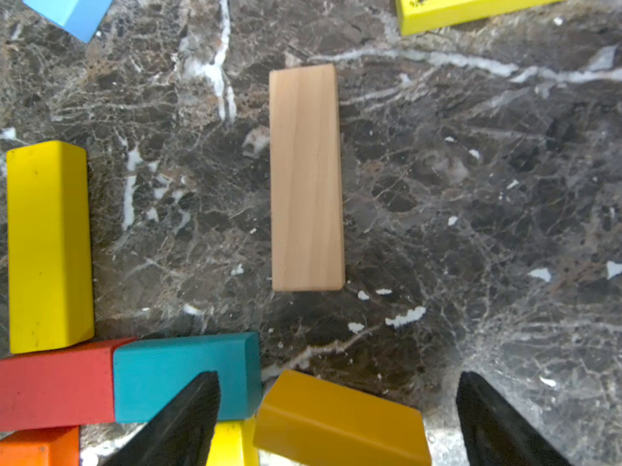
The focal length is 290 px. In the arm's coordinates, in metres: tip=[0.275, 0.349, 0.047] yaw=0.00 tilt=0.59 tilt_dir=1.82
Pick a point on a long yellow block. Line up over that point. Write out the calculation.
Long yellow block: pixel (324, 424)
Going straight down, the gripper lands at: (350, 346)
Gap right in the image ≈ -0.005 m
Gap up in the image ≈ -0.016 m
Image right, in the arm's axes = (cos(yaw), sin(yaw)) = (cos(0.00), sin(0.00)) = (1.000, 0.000)
Image up, in the arm's axes = (-sin(yaw), cos(yaw)) = (0.000, 1.000)
Move = gap right · image right + gap up · image up = -0.005 · (1.000, 0.000) + (-0.016) · (0.000, 1.000) = (-0.005, -0.016) m
Target = tip + move = (0.275, 0.349) + (-0.005, -0.016) = (0.270, 0.333) m
Length of the move = √((-0.005)² + (-0.016)²) = 0.017 m
Lined up already (within 0.02 m)? 0.017 < 0.02, so yes
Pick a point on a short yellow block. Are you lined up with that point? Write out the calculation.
Short yellow block: pixel (233, 450)
Going straight down, the gripper lands at: (350, 346)
Gap right in the image ≈ -0.045 m
Gap up in the image ≈ -0.036 m
Image right, in the arm's axes = (cos(yaw), sin(yaw)) = (cos(0.00), sin(0.00)) = (1.000, 0.000)
Image up, in the arm's axes = (-sin(yaw), cos(yaw)) = (0.000, 1.000)
Move = gap right · image right + gap up · image up = -0.045 · (1.000, 0.000) + (-0.036) · (0.000, 1.000) = (-0.045, -0.036) m
Target = tip + move = (0.275, 0.349) + (-0.045, -0.036) = (0.230, 0.313) m
Length of the move = √((-0.045)² + (-0.036)²) = 0.058 m
Lined up (within 0.02 m)? 0.058 ≥ 0.02, so no
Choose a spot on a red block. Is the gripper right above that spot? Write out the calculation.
Red block: pixel (53, 388)
Going straight down, the gripper lands at: (350, 346)
Gap right in the image ≈ -0.130 m
Gap up in the image ≈ -0.018 m
Image right, in the arm's axes = (cos(yaw), sin(yaw)) = (cos(0.00), sin(0.00)) = (1.000, 0.000)
Image up, in the arm's axes = (-sin(yaw), cos(yaw)) = (0.000, 1.000)
Move = gap right · image right + gap up · image up = -0.130 · (1.000, 0.000) + (-0.018) · (0.000, 1.000) = (-0.130, -0.018) m
Target = tip + move = (0.275, 0.349) + (-0.130, -0.018) = (0.145, 0.331) m
Length of the move = √((-0.130)² + (-0.018)²) = 0.131 m
Lined up (within 0.02 m)? 0.131 ≥ 0.02, so no
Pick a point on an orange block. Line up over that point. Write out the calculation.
Orange block: pixel (50, 447)
Going straight down, the gripper lands at: (350, 346)
Gap right in the image ≈ -0.131 m
Gap up in the image ≈ -0.042 m
Image right, in the arm's axes = (cos(yaw), sin(yaw)) = (cos(0.00), sin(0.00)) = (1.000, 0.000)
Image up, in the arm's axes = (-sin(yaw), cos(yaw)) = (0.000, 1.000)
Move = gap right · image right + gap up · image up = -0.131 · (1.000, 0.000) + (-0.042) · (0.000, 1.000) = (-0.131, -0.042) m
Target = tip + move = (0.275, 0.349) + (-0.131, -0.042) = (0.144, 0.307) m
Length of the move = √((-0.131)² + (-0.042)²) = 0.138 m
Lined up already (within 0.02 m)? 0.138 ≥ 0.02, so no
